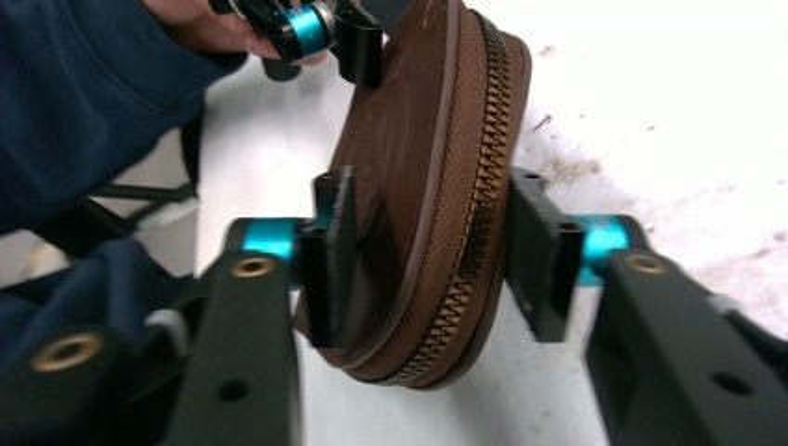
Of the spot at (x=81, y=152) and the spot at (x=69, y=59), the spot at (x=81, y=152) is lower.
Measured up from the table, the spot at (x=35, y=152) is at 0.05 m.
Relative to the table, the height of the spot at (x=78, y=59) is 0.08 m.
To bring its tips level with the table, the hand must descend 0.04 m.
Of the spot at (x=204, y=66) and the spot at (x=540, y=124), the spot at (x=540, y=124) is lower.
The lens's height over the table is 0.13 m.
